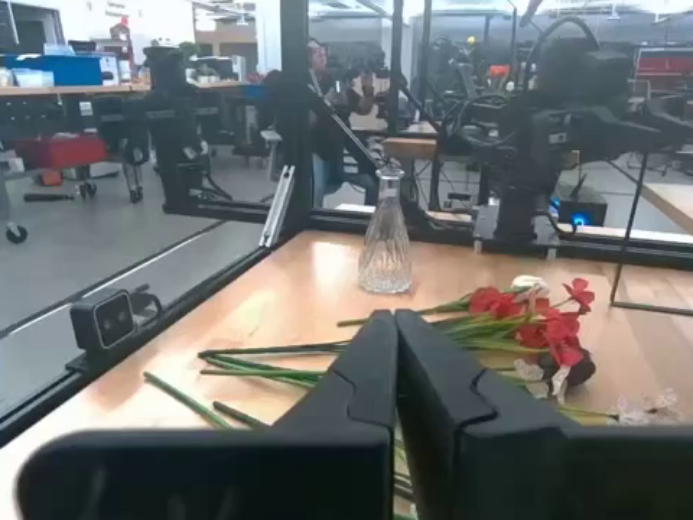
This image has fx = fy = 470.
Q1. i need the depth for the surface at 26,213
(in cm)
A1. 365.7 centimetres from the camera.

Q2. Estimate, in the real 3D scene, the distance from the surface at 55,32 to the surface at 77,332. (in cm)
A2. Roughly 469.8 centimetres in a straight line.

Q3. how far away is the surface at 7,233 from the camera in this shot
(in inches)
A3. Somewhere near 120.5 inches.

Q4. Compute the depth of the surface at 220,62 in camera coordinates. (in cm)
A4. That's 470.1 centimetres.

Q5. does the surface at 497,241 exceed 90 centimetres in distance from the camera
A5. No

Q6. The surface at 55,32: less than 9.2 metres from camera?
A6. Yes

